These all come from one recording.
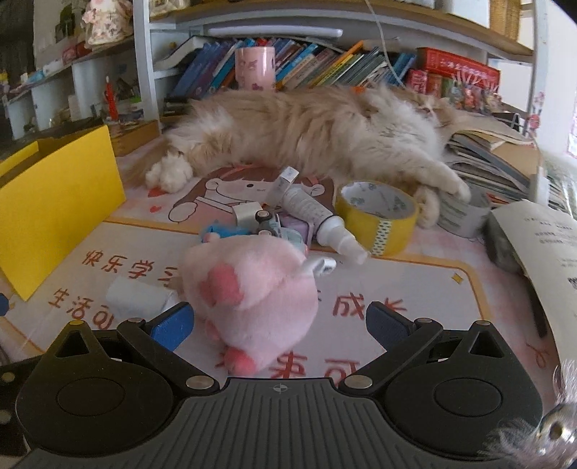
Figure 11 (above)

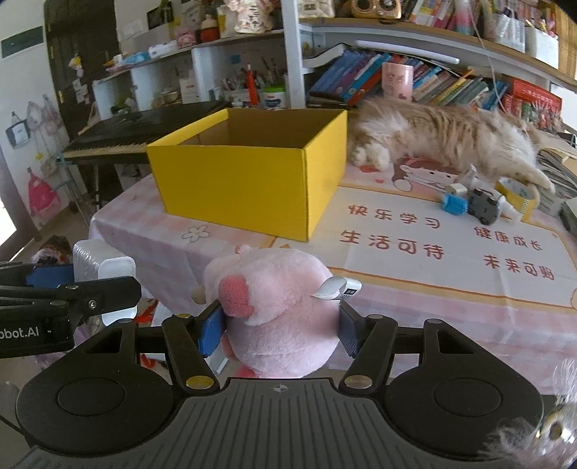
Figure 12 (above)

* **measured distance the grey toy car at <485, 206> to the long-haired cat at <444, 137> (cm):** 21.8
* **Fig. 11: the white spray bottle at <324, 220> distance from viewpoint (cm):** 24.8
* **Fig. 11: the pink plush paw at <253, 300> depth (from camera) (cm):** 11.7
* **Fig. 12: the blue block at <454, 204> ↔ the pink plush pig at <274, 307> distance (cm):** 35.9
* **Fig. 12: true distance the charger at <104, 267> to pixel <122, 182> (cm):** 159.7
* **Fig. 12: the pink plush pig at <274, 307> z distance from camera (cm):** 10.8
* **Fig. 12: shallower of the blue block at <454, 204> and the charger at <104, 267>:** charger
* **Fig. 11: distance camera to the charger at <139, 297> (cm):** 15.7
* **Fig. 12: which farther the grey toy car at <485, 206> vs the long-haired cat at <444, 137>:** long-haired cat
